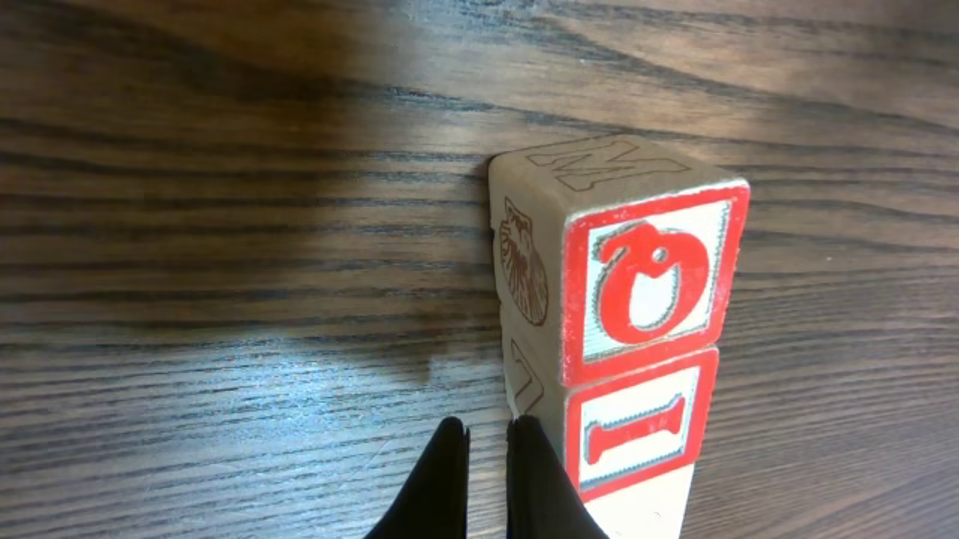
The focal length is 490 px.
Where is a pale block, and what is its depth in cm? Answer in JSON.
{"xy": [618, 217], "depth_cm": 6.5}
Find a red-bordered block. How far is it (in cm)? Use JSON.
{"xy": [651, 252], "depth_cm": 6.9}
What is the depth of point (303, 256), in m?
0.08
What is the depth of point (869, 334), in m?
0.15
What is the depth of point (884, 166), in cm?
12.0
